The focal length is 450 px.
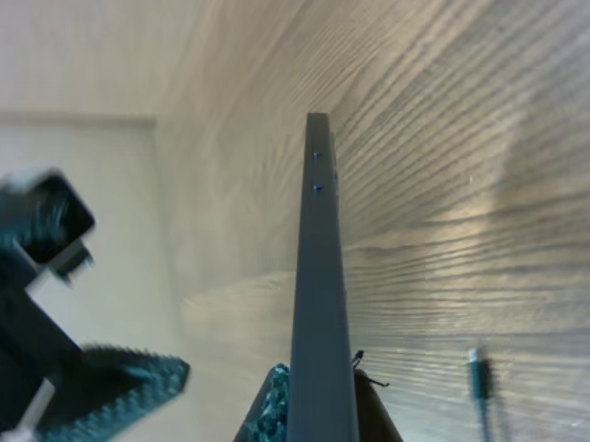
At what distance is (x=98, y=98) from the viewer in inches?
33.22

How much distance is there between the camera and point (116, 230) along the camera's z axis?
975mm

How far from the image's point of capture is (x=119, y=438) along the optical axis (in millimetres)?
899

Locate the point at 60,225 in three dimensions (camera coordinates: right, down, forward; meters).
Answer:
(-0.127, 0.002, 0.257)

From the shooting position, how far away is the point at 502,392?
9.51 inches

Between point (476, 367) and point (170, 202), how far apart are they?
76.5cm

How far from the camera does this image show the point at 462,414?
27.1 cm

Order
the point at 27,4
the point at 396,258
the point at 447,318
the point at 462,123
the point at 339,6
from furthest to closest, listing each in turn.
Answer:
1. the point at 27,4
2. the point at 339,6
3. the point at 396,258
4. the point at 447,318
5. the point at 462,123

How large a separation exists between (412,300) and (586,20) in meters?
0.189

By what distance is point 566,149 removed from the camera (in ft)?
0.645

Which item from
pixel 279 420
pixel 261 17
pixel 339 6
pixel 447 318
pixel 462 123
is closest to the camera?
pixel 279 420

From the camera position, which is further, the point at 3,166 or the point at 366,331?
the point at 3,166

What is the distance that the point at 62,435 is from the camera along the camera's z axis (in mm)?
205

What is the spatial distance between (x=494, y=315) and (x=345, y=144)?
17.5 cm

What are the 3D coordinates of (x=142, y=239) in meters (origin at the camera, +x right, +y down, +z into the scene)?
(-0.320, 0.039, 0.992)

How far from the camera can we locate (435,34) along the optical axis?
0.260 meters

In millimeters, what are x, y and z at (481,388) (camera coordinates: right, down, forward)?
(106, 95, 247)

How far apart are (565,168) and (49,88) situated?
82.0 cm

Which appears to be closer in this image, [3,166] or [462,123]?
[462,123]

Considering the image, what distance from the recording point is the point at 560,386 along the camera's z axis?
21.0cm

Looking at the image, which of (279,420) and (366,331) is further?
(366,331)

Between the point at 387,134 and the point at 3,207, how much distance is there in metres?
0.227

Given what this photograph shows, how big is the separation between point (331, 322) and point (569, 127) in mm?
177
